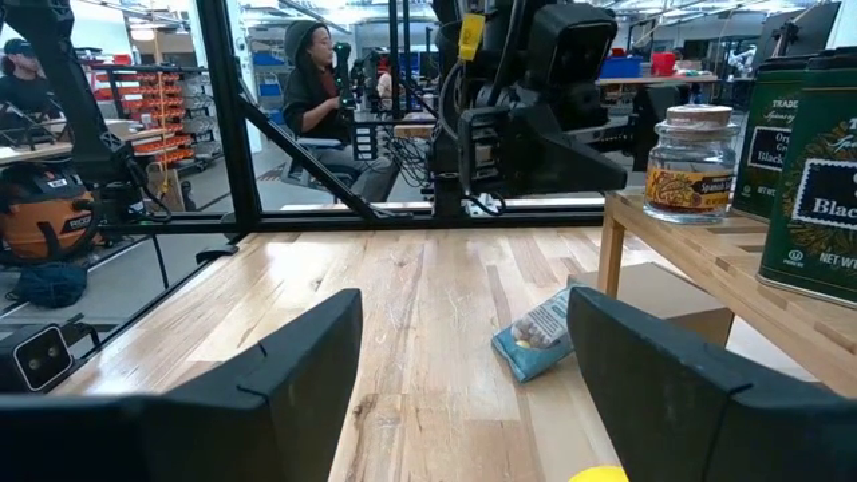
Prompt: Aligning with the jar at pixel (x=691, y=155). Lateral correction? Vertical correction? (Unit: cm)
Response: Right by 13.0 centimeters; up by 1.7 centimeters

Prompt: Distance the end effector must still advance to draw level with the jar at pixel (x=691, y=155)? (Unit: cm)
Response: 13.7 centimeters

Prompt: How far forward, along the gripper's axis, is the green-labelled tin at pixel (x=810, y=247) from the tips of the jaws? (Unit: cm)
Response: 4.8 centimeters

